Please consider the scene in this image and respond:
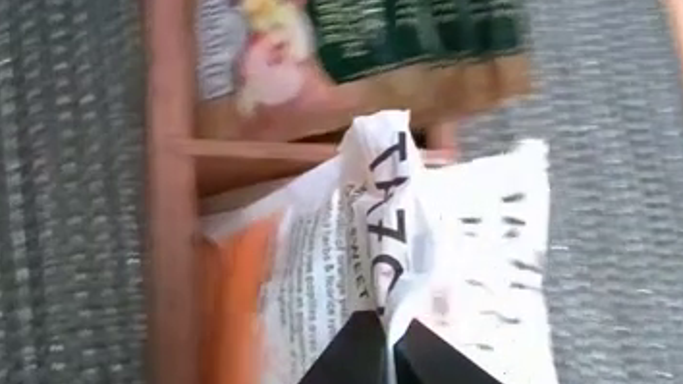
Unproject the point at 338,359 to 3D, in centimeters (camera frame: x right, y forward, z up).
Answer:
(0.0, 8.3, -2.3)

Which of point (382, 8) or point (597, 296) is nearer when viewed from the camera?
point (382, 8)

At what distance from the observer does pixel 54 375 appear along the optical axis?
16.2 cm

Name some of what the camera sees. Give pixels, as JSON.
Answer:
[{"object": "orange-and-white tea sachet", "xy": [365, 257]}]

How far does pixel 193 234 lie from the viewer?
0.467 feet

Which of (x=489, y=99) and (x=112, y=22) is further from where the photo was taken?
(x=112, y=22)

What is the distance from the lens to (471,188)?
142 mm

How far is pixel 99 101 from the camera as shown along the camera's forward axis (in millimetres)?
186

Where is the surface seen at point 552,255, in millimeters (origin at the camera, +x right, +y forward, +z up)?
(78, 233, -24)

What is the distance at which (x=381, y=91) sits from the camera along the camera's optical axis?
0.518 feet

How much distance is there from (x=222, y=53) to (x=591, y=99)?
0.162 m

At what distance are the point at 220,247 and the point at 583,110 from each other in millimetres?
174

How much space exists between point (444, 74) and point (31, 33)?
121 mm

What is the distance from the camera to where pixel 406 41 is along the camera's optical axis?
0.158 m

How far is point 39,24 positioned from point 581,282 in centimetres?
20.4

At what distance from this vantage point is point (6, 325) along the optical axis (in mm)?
161

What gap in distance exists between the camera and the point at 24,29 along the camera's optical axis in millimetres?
184

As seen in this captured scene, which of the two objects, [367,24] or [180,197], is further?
[367,24]
